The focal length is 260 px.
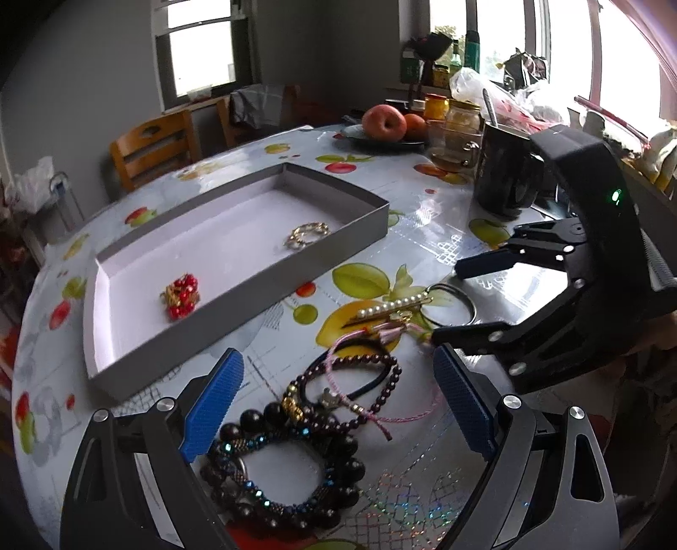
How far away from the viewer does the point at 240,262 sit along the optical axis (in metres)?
0.239

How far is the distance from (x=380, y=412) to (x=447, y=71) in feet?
3.607

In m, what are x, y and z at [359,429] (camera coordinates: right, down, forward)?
(0.011, 0.085, 0.132)

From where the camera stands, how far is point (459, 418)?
8.2 centimetres

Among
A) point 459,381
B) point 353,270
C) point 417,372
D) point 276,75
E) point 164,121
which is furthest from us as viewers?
point 276,75

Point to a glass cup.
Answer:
(451, 146)

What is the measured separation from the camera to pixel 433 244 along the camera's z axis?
25.2cm

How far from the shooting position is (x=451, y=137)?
0.348 meters

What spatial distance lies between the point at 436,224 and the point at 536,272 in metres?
0.129

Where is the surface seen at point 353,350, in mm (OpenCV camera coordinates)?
(9, 47, 171)

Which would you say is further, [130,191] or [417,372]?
[130,191]

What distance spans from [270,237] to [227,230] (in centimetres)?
6.0

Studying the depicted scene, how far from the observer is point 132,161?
800 millimetres

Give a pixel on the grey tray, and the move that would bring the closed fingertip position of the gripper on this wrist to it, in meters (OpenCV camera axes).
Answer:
(237, 305), offset (-0.071, -0.017, 0.042)

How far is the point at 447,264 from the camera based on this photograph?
0.230m

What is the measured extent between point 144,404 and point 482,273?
28.7cm

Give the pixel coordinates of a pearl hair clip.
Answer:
(394, 305)

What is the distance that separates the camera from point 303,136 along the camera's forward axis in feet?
1.955

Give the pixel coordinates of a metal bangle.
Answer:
(449, 303)

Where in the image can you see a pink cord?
(373, 414)

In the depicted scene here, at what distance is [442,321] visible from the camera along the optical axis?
0.184m

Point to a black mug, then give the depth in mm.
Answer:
(504, 169), 256 mm

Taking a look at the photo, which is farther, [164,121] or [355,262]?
[164,121]
